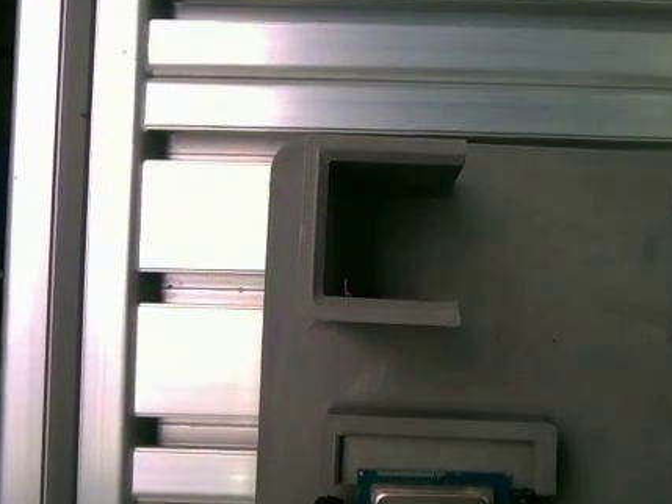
Straight-line distance, the spot at pixel x=202, y=432 to the square open-sided pocket at x=382, y=244: 7.3 cm.
The distance from the spot at pixel x=337, y=349 to the spot at pixel x=262, y=116 is 6.9 cm.
The camera sees the square open-sided pocket at x=382, y=244 at a depth of 16.5 cm.
The camera sees the spot at pixel x=419, y=165 at a depth of 13.2 cm.
Between the spot at pixel x=448, y=423 and the spot at pixel x=130, y=135, the lens is nearest to the spot at pixel x=448, y=423.
The spot at pixel x=202, y=432 lies at roughly 17.4 cm from the camera.
